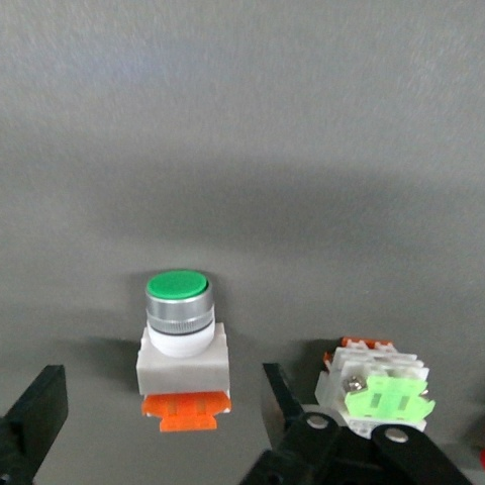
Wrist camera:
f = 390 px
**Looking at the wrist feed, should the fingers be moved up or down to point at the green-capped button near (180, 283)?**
up

